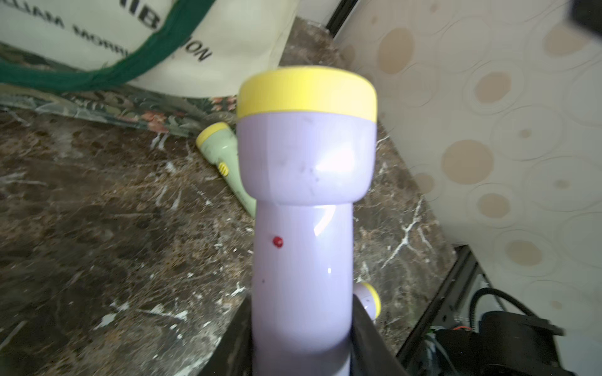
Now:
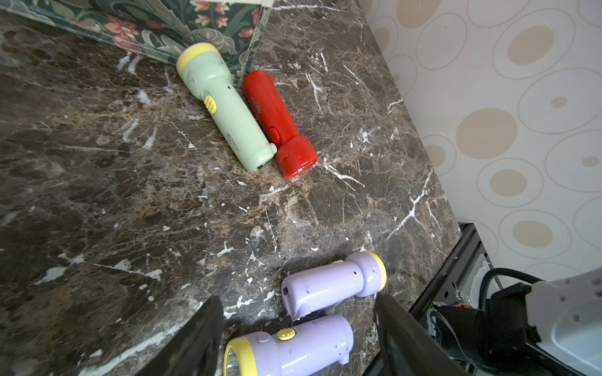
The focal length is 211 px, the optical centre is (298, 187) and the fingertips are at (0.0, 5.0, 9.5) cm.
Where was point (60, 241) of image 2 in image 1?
[112, 292]
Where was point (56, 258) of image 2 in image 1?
[109, 306]
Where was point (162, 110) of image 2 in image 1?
[184, 176]
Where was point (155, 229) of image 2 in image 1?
[181, 277]
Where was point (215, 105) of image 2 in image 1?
[227, 169]
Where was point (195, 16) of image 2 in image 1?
[211, 106]
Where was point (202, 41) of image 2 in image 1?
[216, 120]
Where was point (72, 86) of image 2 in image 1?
[118, 167]
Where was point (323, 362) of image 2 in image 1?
out of view
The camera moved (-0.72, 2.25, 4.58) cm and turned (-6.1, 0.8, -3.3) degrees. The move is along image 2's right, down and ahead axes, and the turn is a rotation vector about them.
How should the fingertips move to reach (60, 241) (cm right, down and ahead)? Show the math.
Same point in image 1: (112, 292)
Lens distortion: small
With the camera's turn undone = (112, 292) rotated by (6.1, -0.8, 3.3) degrees = (110, 256)
Disparity in x = 110 - 60 = 50 px
Pixels from centre = 110 - 298 = -188 px
Depth = (focal length × move right - pixels from centre × move ahead) / disparity = (211 × (-0.72) - (-188) × 4.58) / 50 = (-151.92 - (-861.04)) / 50 = 709.12 / 50 = 14.2 cm
Right of the camera ≈ -16.0 cm
Down from the camera ≈ 3.4 cm
From the fingertips = (right, down, depth) - fingertips = (-16.0, 3.4, 14.2) - (0.0, 5.0, 9.5) = (-16.0, -1.6, 4.7) cm
Is that point where the fingertips would close? no
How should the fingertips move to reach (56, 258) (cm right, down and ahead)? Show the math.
Same point in image 1: (109, 306)
Lens distortion: small
With the camera's turn undone = (109, 306) rotated by (6.1, -0.8, 3.3) degrees = (107, 269)
Disparity in x = 107 - 56 = 51 px
Pixels from centre = 107 - 298 = -191 px
Depth = (focal length × move right - pixels from centre × move ahead) / disparity = (211 × (-0.72) - (-191) × 4.58) / 51 = (-151.92 - (-874.78)) / 51 = 722.86 / 51 = 14.2 cm
Right of the camera ≈ -16.3 cm
Down from the camera ≈ 4.4 cm
From the fingertips = (right, down, depth) - fingertips = (-16.3, 4.4, 14.2) - (0.0, 5.0, 9.5) = (-16.3, -0.6, 4.7) cm
Is that point where the fingertips would close? no
